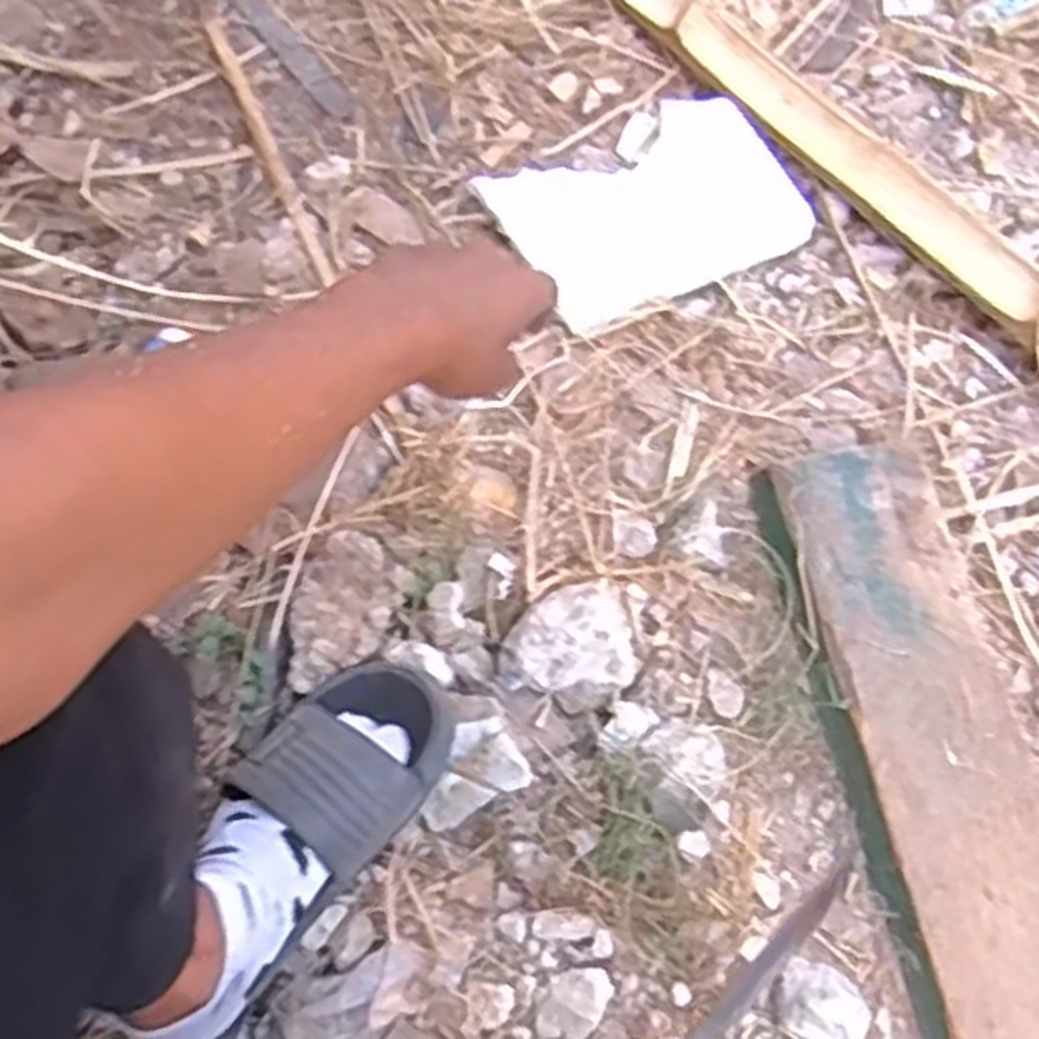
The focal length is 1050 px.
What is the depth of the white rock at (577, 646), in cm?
69.9
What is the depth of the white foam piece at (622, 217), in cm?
87.8
